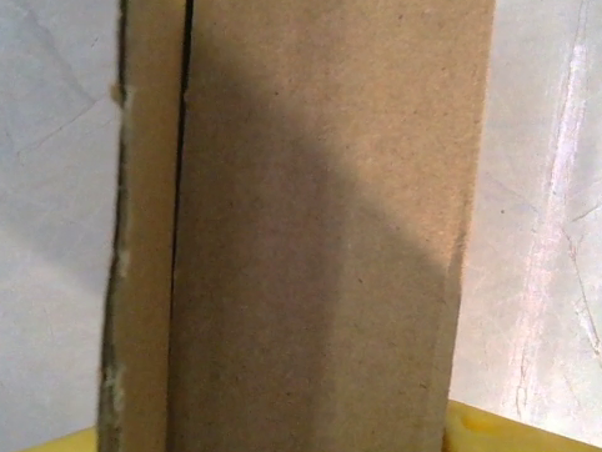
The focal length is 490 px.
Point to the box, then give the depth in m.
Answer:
[306, 254], 0.064 m

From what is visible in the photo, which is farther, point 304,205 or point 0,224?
point 0,224

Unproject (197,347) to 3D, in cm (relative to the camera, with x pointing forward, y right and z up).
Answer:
(6.5, -1.4, -1.6)

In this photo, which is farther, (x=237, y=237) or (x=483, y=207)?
(x=483, y=207)

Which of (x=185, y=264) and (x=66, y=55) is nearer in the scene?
(x=185, y=264)

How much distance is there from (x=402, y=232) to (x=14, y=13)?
224mm

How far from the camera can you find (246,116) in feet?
0.21

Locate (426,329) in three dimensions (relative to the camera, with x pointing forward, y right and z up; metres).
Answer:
(0.066, 0.017, -0.014)

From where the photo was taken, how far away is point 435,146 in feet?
0.21

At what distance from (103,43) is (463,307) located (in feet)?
0.64

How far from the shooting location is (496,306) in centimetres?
21.1

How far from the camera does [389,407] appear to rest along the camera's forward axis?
0.217 ft

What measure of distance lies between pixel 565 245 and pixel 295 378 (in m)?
0.18

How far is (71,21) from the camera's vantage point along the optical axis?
213mm

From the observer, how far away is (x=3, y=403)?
0.727ft

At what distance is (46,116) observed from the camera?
0.706 ft

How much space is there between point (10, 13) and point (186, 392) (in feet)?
0.72

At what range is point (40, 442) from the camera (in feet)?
0.73
